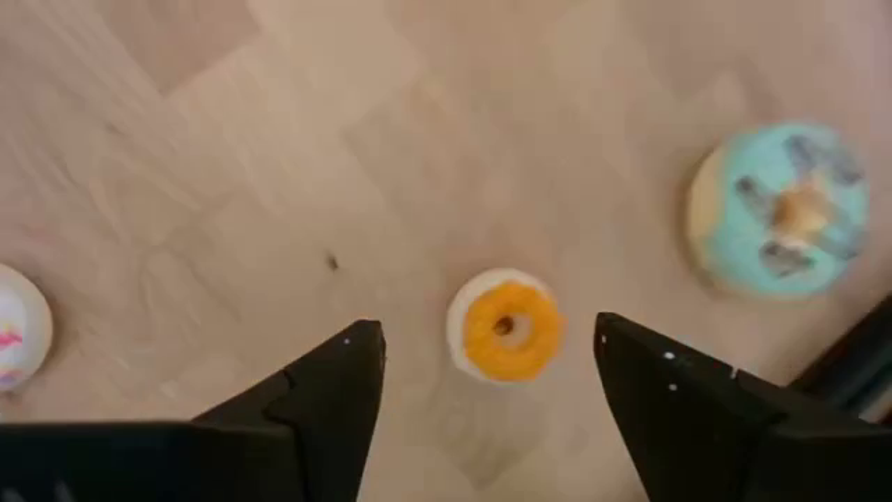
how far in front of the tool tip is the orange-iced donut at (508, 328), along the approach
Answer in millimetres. approximately 65mm
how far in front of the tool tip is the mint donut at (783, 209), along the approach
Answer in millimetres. approximately 82mm
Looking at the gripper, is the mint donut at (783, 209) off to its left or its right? right
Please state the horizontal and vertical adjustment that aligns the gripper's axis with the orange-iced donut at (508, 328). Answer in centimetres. right: 1.3cm / down: 3.7cm
